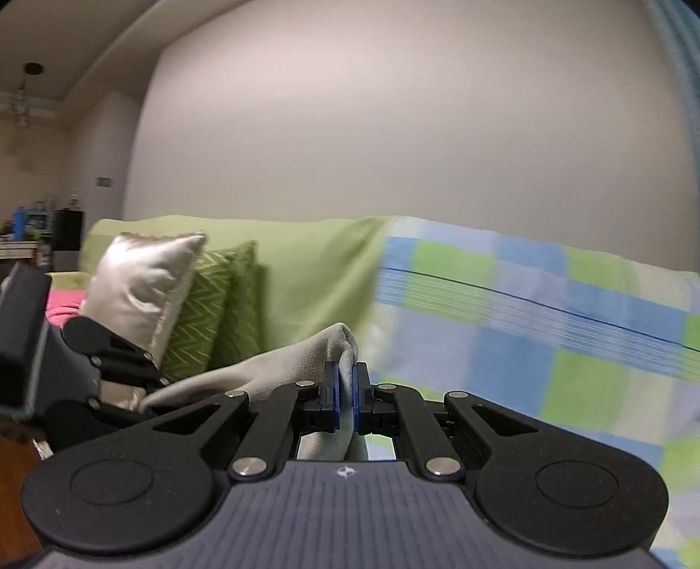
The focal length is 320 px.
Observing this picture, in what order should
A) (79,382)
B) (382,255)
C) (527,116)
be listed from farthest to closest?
1. (527,116)
2. (382,255)
3. (79,382)

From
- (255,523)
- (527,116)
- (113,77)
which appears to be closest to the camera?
(255,523)

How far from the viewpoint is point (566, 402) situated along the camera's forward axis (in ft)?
1.686

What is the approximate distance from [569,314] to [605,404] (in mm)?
209

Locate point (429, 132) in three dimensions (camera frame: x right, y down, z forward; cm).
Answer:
(28.1, -53.7, 96.4)

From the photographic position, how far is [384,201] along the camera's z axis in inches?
40.87

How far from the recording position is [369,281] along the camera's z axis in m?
0.718

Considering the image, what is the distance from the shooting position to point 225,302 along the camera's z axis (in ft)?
2.536

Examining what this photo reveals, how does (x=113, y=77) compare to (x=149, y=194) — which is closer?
(x=149, y=194)

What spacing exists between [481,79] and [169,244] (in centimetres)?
107.3

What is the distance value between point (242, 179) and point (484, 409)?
1.415 meters

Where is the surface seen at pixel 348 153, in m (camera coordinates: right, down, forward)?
(0.014, -0.504, 1.090)

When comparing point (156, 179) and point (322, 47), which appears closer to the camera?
point (322, 47)

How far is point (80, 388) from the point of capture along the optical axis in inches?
6.37

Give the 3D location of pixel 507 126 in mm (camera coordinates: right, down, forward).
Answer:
(517, -536, 847)

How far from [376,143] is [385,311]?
0.675 meters

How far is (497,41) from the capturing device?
32.20 inches

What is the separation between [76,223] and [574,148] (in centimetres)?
378.5

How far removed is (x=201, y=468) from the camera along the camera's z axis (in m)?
0.053

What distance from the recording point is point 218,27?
4.857 ft

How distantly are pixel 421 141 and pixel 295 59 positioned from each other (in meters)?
0.778

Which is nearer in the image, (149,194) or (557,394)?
(557,394)

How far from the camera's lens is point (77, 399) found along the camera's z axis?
0.506 ft
